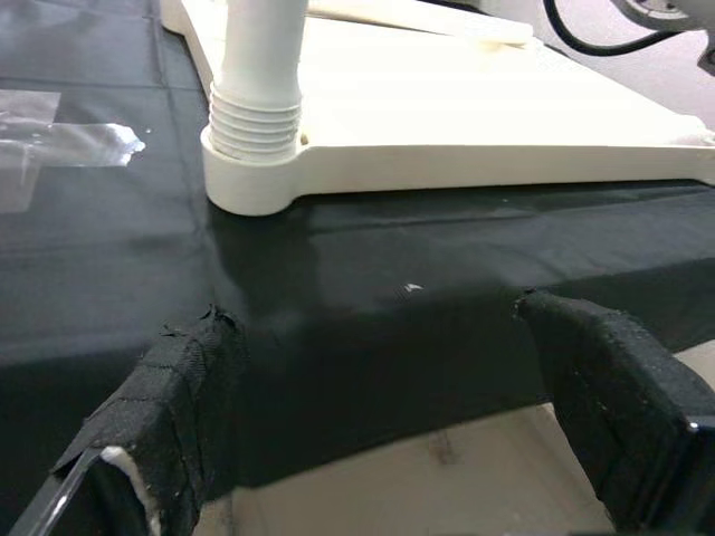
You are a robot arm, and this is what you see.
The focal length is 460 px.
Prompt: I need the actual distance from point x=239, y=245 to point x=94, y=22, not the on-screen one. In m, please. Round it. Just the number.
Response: 0.36

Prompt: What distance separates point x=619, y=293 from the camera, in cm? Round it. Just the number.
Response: 32

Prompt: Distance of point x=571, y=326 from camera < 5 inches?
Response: yes

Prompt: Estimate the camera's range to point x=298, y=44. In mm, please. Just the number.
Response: 216

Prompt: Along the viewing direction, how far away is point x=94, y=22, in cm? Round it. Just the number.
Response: 44

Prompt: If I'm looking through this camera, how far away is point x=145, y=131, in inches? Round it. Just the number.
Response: 12

